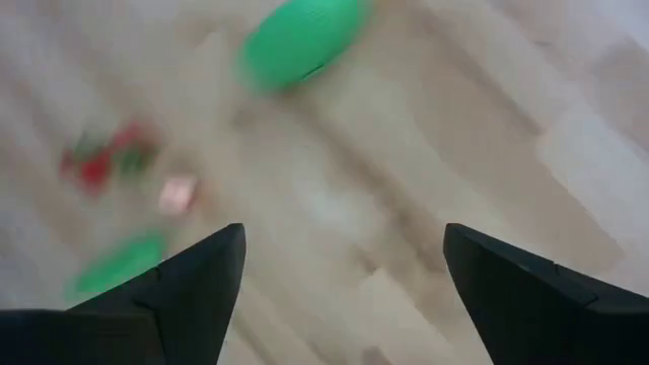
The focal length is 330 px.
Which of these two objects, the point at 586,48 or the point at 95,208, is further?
the point at 95,208

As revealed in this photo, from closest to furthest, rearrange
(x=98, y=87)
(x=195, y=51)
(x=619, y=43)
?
(x=619, y=43) < (x=195, y=51) < (x=98, y=87)

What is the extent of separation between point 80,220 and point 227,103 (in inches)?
7.23

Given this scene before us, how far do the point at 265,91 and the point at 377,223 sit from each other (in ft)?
0.436

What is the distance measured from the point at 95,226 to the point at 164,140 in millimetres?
110

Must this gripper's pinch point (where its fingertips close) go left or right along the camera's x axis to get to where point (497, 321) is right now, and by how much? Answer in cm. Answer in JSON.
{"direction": "right", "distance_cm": 3.3}

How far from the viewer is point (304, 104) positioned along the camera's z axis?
0.822 feet

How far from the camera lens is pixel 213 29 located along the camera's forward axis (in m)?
0.259

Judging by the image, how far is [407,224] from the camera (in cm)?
24.4

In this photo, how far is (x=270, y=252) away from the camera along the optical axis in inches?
10.56

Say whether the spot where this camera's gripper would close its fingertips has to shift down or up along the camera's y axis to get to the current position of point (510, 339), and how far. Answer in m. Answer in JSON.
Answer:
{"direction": "down", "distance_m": 0.019}

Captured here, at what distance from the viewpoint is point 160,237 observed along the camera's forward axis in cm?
28.8

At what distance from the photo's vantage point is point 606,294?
0.206ft

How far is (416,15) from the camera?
0.747ft

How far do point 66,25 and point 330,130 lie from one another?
0.253 meters

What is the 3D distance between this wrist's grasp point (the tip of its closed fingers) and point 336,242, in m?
0.150

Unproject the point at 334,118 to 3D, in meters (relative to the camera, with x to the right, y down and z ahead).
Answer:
(0.007, -0.049, 0.247)

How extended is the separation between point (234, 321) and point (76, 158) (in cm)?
20.6

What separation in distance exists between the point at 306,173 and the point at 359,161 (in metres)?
0.042

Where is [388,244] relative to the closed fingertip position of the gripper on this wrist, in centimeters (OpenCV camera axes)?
(3.8, 2.8, 13.9)

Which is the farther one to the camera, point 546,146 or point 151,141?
point 151,141

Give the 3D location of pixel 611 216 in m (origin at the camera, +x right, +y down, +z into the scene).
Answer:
(0.191, 0.022, 0.216)

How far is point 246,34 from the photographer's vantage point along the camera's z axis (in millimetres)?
254

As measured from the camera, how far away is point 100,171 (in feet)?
0.963

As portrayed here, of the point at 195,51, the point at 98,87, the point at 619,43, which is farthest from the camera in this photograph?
the point at 98,87

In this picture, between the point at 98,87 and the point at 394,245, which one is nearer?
the point at 394,245

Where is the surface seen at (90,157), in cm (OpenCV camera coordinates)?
(-21.0, -2.3, 29.5)
